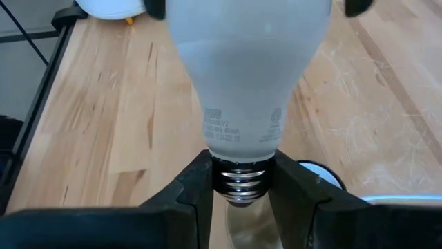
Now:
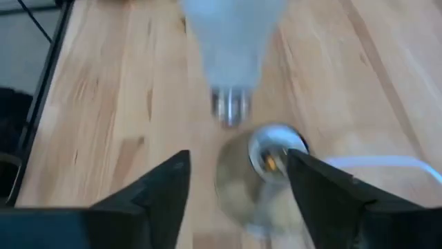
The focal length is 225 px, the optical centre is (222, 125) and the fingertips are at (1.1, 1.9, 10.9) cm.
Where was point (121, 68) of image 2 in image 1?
[120, 92]
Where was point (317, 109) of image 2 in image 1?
[336, 135]
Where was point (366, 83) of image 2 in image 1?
[386, 105]
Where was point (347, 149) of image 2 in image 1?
[374, 179]
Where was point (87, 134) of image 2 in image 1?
[80, 166]
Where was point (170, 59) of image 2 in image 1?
[173, 84]
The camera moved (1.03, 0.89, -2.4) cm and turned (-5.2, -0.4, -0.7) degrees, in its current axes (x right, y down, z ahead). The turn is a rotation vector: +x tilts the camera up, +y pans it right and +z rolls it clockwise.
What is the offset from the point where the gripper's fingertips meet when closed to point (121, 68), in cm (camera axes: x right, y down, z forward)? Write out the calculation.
Match in image 1: (120, 92)
Lens distortion: small
Corrected for the turn = (120, 92) rotated by (5.2, 0.4, 0.7) degrees = (121, 70)
Disparity in y = 70 - 68 = 2 px, too small to triangulate
Estimated depth ~ 29.9 cm
Right of the camera = (x - centre x) * depth / focal length = (121 - 222) * 29.9 / 225 = -13.4 cm
Down from the camera = (y - centre y) * depth / focal length = (68 - 125) * 29.9 / 225 = -7.6 cm
From the fingertips = (right, down, depth) - fingertips = (-13.4, -7.6, 29.9) - (1.1, 1.9, 10.9) = (-14.5, -9.5, 19.0) cm
Would the fingertips close on that exact spot? no
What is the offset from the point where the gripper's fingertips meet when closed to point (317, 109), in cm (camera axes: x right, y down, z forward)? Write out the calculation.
Match in image 1: (336, 135)
Lens distortion: small
Corrected for the turn = (336, 135) rotated by (5.2, 0.4, 0.7) degrees = (338, 116)
Disparity in x = 338 - 317 = 21 px
Pixels from centre = 338 - 222 = 116 px
Depth = (focal length * move right - pixels from centre * move ahead) / disparity = (225 * 1.03 - 116 * (-2.4)) / 21 = (231.75 - (-278.4)) / 21 = 510.15 / 21 = 24.3 cm
Right of the camera = (x - centre x) * depth / focal length = (317 - 222) * 24.3 / 225 = 10.3 cm
Down from the camera = (y - centre y) * depth / focal length = (109 - 125) * 24.3 / 225 = -1.7 cm
From the fingertips = (right, down, depth) - fingertips = (10.3, -1.7, 24.3) - (1.1, 1.9, 10.9) = (9.2, -3.6, 13.4) cm
Would the fingertips close on that exact spot? no
